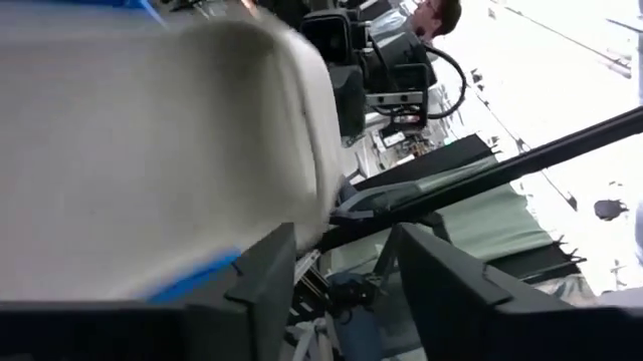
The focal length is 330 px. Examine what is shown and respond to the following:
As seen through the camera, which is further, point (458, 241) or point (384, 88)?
point (458, 241)

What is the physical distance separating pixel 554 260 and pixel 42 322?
2.519 m

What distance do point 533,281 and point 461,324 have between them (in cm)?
236.7

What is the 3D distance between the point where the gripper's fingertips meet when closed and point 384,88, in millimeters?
267

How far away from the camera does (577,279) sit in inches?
73.61

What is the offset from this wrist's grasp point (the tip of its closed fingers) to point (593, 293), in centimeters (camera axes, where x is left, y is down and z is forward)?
(-149.0, 59.4, 168.3)

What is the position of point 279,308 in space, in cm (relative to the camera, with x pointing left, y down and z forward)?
(1.1, 3.1, 8.0)

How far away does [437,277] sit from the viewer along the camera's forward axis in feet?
0.252

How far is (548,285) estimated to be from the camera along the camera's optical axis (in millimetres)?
1924

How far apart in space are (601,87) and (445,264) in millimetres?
3641

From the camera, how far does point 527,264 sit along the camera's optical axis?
209.2 cm

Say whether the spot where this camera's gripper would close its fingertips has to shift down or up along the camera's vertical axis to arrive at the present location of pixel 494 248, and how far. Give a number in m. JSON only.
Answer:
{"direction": "down", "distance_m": 0.448}

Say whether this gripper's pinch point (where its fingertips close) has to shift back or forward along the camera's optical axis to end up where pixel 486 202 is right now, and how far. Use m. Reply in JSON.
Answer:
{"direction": "forward", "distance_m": 2.635}

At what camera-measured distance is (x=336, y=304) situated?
2.979 ft

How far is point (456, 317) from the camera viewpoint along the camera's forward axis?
0.069 meters

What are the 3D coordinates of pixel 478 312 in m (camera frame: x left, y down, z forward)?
(-0.029, 0.024, 0.061)

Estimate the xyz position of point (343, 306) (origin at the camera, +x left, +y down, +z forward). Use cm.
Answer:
(-5.5, 34.6, 91.3)

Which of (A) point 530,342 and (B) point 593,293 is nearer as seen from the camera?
(A) point 530,342

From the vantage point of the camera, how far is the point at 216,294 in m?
0.061

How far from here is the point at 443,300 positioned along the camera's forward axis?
74 mm

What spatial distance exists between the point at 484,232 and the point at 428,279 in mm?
2722

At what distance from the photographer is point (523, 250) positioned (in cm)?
219.5

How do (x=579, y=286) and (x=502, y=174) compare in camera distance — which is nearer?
(x=502, y=174)

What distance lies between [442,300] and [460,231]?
2.780 metres

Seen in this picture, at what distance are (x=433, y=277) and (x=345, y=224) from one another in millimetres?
609

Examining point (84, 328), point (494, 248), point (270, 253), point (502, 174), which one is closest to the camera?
point (84, 328)

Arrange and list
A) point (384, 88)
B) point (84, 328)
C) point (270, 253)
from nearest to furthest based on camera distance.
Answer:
point (84, 328)
point (270, 253)
point (384, 88)
